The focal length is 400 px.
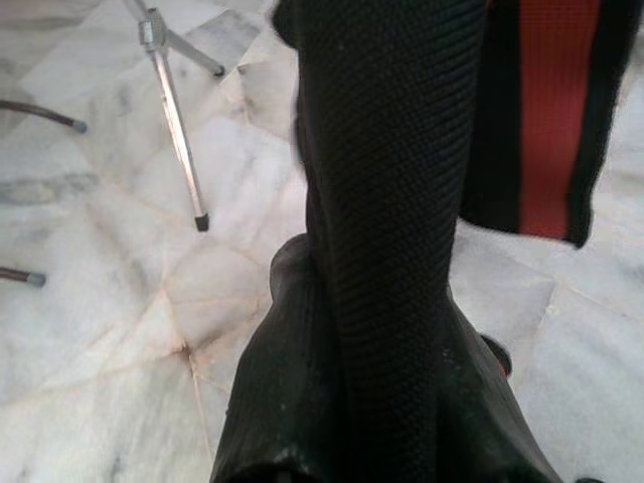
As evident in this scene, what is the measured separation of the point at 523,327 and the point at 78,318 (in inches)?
32.73

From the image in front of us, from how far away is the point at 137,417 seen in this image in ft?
2.303

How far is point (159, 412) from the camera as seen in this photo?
70.3 cm

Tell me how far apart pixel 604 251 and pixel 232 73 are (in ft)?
2.975

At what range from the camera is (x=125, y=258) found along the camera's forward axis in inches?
32.41

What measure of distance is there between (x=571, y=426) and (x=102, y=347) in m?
0.821

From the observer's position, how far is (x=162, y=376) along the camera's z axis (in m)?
0.725

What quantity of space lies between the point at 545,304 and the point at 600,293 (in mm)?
103

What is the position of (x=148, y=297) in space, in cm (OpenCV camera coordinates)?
(-33.5, 10.6, 78.6)

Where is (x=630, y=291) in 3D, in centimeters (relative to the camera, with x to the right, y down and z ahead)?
(56.1, 8.7, 72.3)

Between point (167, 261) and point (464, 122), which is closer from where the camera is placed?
point (464, 122)

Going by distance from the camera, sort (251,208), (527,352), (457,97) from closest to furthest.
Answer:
(457,97) < (527,352) < (251,208)

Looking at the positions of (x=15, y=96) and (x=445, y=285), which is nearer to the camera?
(x=445, y=285)

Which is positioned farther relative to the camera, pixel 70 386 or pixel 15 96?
pixel 15 96

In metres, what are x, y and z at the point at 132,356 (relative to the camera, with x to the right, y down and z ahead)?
(-0.347, 0.210, 0.744)

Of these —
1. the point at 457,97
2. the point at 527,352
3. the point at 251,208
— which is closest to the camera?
the point at 457,97

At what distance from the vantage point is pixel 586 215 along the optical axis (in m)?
0.105

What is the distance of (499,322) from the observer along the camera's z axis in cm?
71.3

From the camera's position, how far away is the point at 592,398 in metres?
0.649

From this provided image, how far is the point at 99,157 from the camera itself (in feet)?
3.027

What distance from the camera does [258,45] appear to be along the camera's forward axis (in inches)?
40.98

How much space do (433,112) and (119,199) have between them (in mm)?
943

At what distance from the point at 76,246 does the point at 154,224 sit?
0.168 metres
